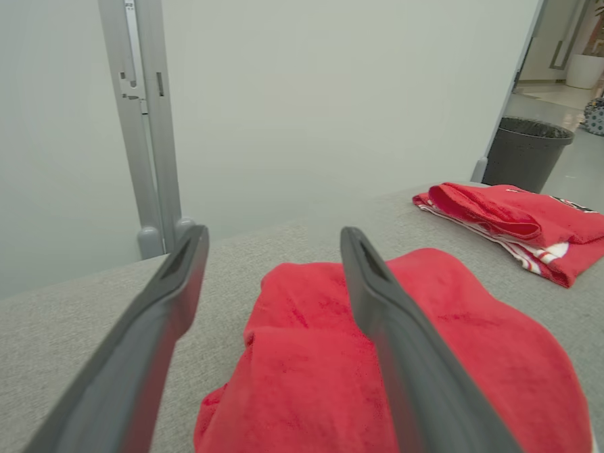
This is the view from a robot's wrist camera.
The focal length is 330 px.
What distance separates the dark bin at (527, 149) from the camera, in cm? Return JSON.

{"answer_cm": 123.0}

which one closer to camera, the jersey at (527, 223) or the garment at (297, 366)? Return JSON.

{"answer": "garment"}

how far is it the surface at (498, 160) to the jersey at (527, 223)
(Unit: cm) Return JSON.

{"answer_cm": 103.4}

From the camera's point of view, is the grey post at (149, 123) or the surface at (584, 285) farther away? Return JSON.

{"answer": "grey post at (149, 123)"}

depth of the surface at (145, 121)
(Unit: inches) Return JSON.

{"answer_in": 19.8}

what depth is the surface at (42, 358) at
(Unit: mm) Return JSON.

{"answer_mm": 208}

